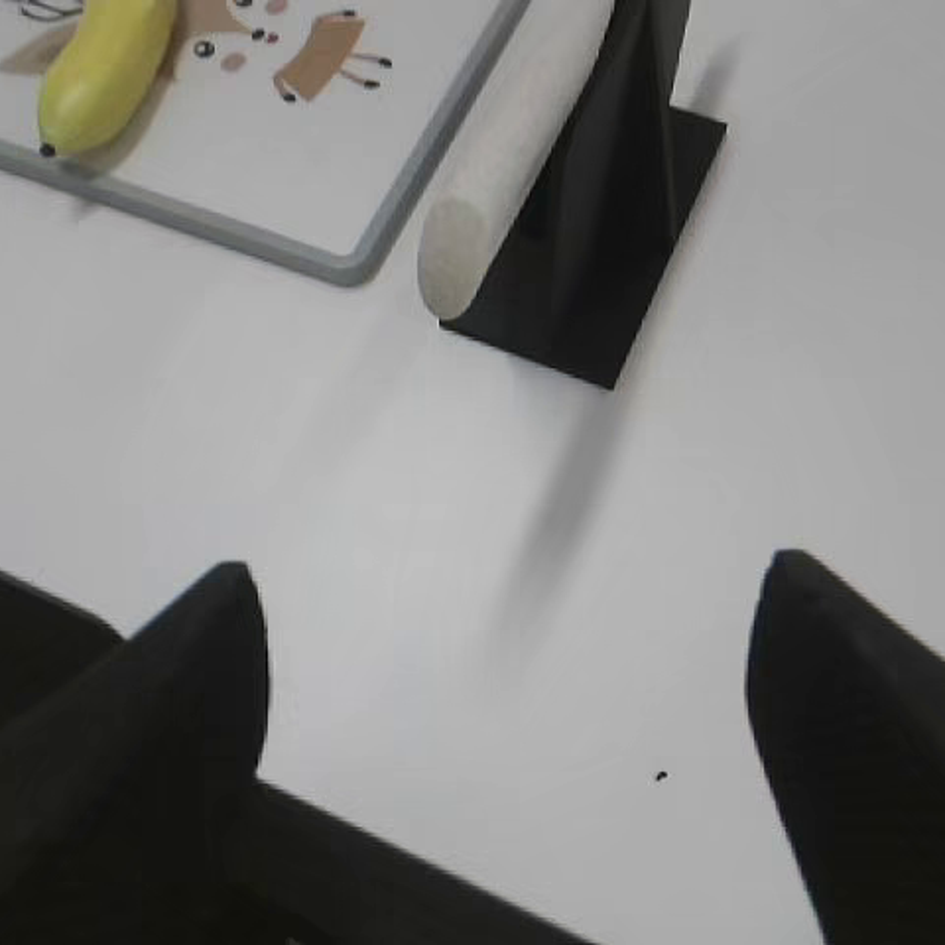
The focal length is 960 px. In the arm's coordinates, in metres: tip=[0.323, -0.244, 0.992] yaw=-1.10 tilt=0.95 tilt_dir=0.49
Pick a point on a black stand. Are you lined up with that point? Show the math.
Black stand: pixel (573, 276)
Spot straight below the gripper: (530, 854)
Error right in the image ≈ 0.023 m
Error up in the image ≈ 0.204 m
Image right, in the arm's axes = (cos(yaw), sin(yaw)) = (cos(-1.10), sin(-1.10)) = (0.454, -0.891)
Image up, in the arm's axes = (-sin(yaw), cos(yaw)) = (0.891, 0.454)
Move = error right × image right + error up × image up = 0.023 × (0.454, -0.891) + 0.204 × (0.891, 0.454) = (0.192, 0.072) m
Goal = tip + move = (0.323, -0.244) + (0.192, 0.072) = (0.515, -0.172) m
Length of the move = √(0.192² + 0.072²) = 0.205 m
Lined up (within 0.02 m)? 0.205 ≥ 0.02, so no
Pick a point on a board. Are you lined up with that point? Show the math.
Board: pixel (294, 162)
Spot straight below the gripper: (530, 854)
Error right in the image ≈ -0.097 m
Error up in the image ≈ 0.284 m
Image right, in the arm's axes = (cos(yaw), sin(yaw)) = (cos(-1.10), sin(-1.10)) = (0.454, -0.891)
Image up, in the arm's axes = (-sin(yaw), cos(yaw)) = (0.891, 0.454)
Move = error right × image right + error up × image up = -0.097 × (0.454, -0.891) + 0.284 × (0.891, 0.454) = (0.209, 0.215) m
Goal = tip + move = (0.323, -0.244) + (0.209, 0.215) = (0.532, -0.029) m
Length of the move = √(0.209² + 0.215²) = 0.300 m
Lined up (within 0.02 m)? 0.300 ≥ 0.02, so no
